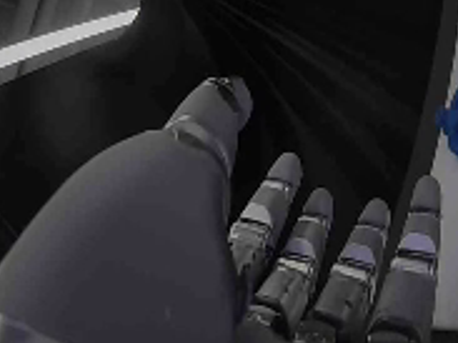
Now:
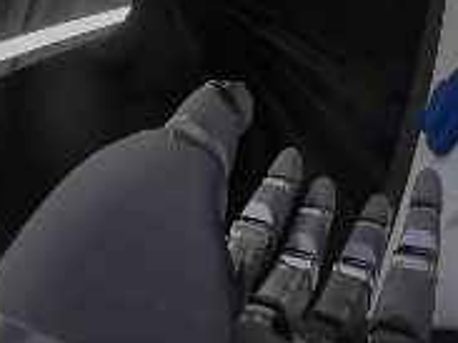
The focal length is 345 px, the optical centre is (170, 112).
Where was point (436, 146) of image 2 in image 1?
out of view
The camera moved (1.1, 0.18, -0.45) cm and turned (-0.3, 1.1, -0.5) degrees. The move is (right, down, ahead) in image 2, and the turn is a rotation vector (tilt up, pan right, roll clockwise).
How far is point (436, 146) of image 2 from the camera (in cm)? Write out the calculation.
In image 1: out of view, so can't triangulate
Estimated depth ≈ 19.4 cm
